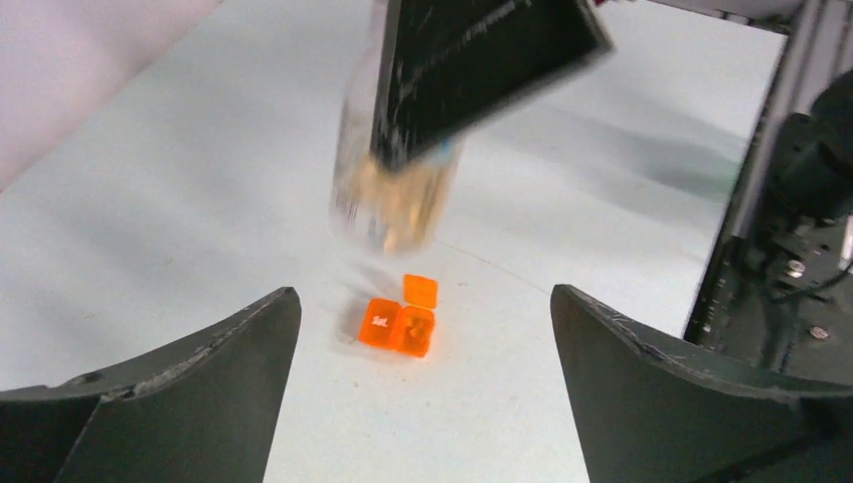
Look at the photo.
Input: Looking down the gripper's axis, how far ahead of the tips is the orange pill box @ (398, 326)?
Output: Around 0.097 meters forward.
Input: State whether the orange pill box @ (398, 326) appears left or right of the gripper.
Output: It's left for the orange pill box @ (398, 326).
